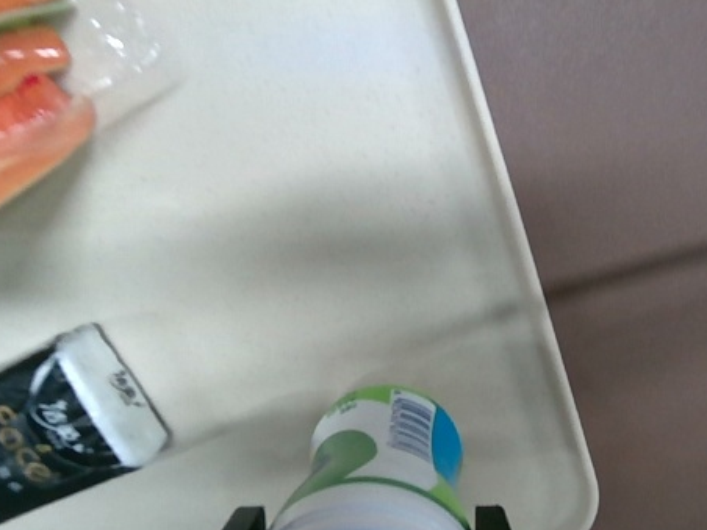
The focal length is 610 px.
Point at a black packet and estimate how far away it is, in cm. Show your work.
Position in the image: (58, 422)
Edges: (5, 366), (65, 496)
Span in pixels = √((65 - 5)² + (496 - 366)²) = 143 px
Real span ≈ 5.2 cm
Distance = focal length × real span / span in pixels = 610 × 5.2 / 143 = 22.2 cm
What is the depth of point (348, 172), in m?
0.201
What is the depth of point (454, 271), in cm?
21.2
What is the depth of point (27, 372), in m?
0.206
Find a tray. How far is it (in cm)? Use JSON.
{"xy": [291, 235], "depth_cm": 21.0}
